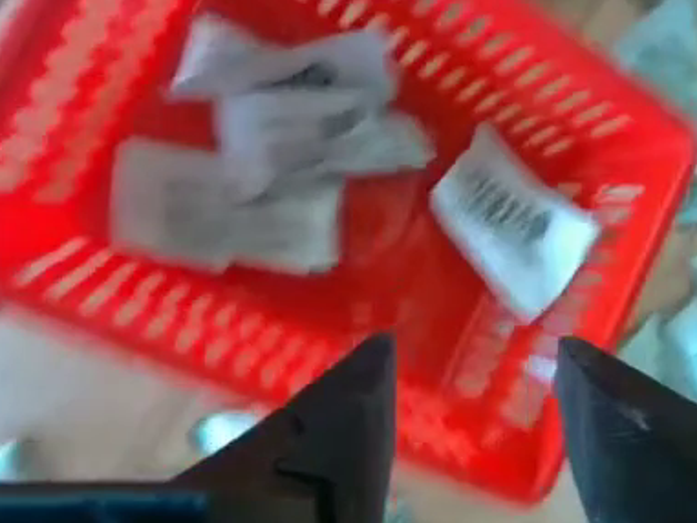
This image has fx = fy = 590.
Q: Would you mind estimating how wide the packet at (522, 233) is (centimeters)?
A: 3.7 centimeters
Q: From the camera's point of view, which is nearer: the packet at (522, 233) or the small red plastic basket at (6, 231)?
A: the small red plastic basket
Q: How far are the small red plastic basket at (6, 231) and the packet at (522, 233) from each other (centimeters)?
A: 13.8 centimeters
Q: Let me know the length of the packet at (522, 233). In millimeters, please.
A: 53 millimeters
